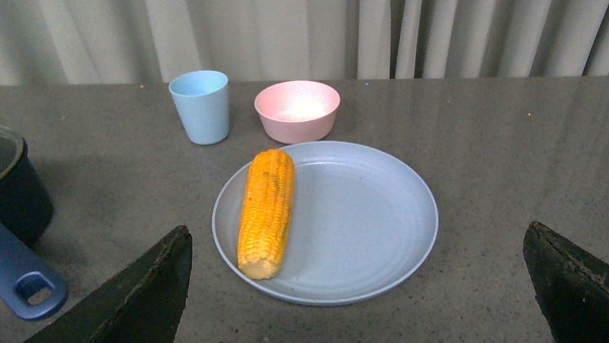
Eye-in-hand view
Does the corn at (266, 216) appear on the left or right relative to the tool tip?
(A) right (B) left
(B)
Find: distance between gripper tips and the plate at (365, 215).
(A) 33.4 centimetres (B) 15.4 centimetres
(A)
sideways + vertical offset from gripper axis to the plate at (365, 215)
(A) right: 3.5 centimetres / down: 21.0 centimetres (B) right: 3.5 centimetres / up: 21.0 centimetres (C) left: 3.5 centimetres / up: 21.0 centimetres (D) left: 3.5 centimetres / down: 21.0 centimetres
(A)
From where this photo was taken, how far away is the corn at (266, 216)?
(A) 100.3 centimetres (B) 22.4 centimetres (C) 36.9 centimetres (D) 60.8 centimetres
(C)
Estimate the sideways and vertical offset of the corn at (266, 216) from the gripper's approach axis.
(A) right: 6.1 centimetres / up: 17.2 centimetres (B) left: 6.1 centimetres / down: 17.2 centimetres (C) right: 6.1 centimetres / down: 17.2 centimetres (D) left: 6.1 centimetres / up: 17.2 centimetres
(B)
